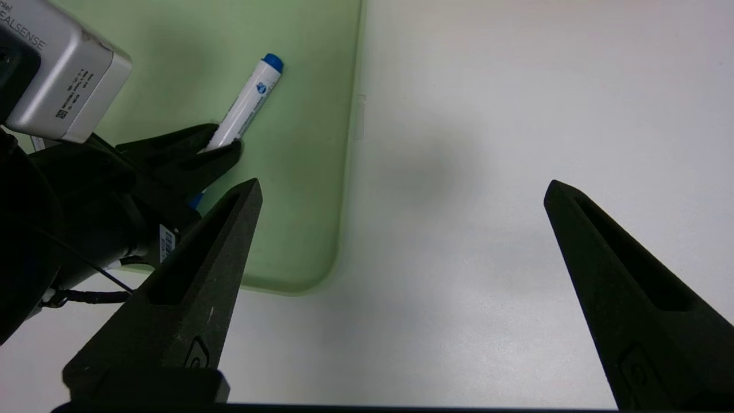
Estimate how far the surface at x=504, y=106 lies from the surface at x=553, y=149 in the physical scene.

roughly 0.041 meters

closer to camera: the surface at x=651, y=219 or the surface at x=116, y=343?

the surface at x=116, y=343

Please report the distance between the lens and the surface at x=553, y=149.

roughly 0.236 meters

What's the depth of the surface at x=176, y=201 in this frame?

roughly 0.197 meters

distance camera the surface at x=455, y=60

roughly 0.247 meters

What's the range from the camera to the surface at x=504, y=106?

roughly 0.241 meters

